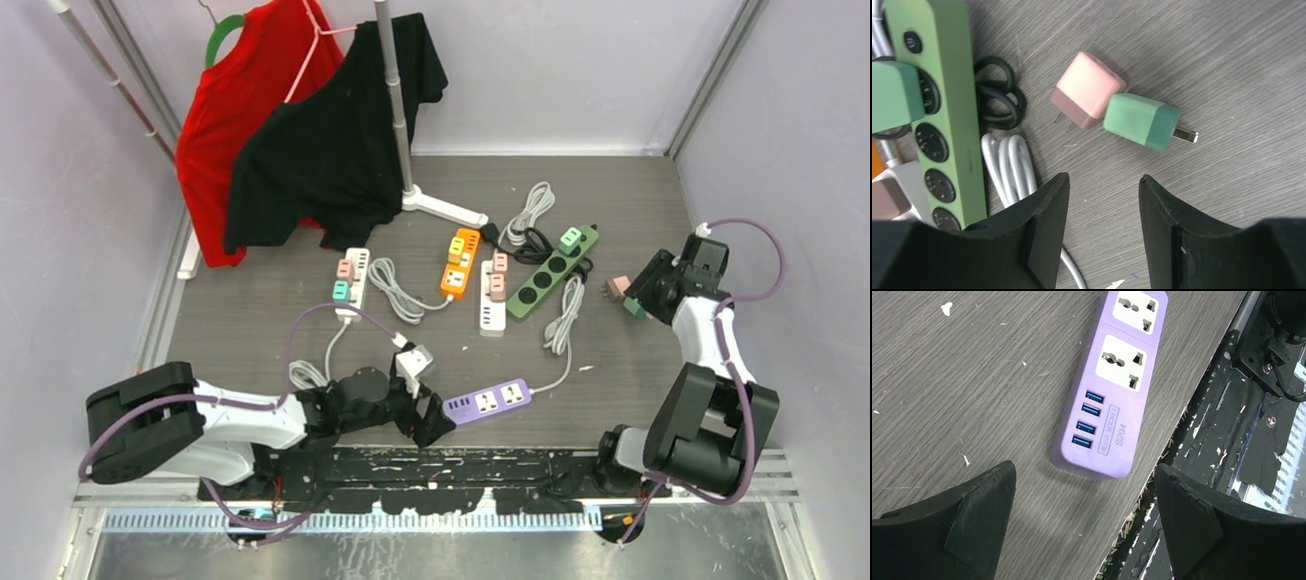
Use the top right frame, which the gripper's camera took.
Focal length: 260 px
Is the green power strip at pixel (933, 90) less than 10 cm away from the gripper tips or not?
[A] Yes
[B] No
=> B
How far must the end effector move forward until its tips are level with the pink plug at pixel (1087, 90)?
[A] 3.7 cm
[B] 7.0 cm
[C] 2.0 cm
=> B
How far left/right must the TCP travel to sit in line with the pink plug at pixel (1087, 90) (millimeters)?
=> Left by 11 mm.
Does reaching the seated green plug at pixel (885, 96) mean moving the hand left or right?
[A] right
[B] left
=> B
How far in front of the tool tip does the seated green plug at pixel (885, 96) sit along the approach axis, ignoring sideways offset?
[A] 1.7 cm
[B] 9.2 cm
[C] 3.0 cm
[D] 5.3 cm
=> D
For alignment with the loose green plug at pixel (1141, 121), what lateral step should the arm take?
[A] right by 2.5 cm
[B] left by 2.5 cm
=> A
